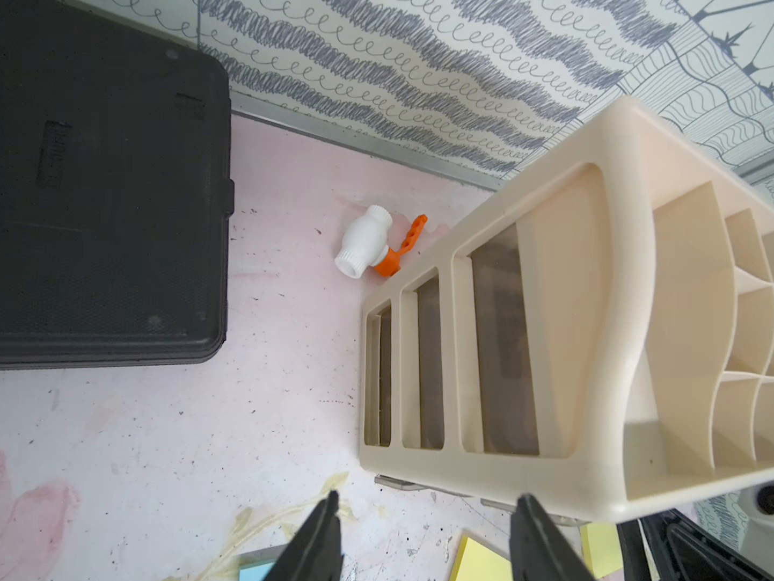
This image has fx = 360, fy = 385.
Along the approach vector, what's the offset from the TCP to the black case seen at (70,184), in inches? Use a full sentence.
The along-axis distance from the fingertips to the black case seen at (70,184) works out to 6.7 inches.
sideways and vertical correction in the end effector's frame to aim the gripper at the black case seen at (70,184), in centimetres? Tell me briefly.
You'd move 22.1 centimetres to the left and 5.4 centimetres up.
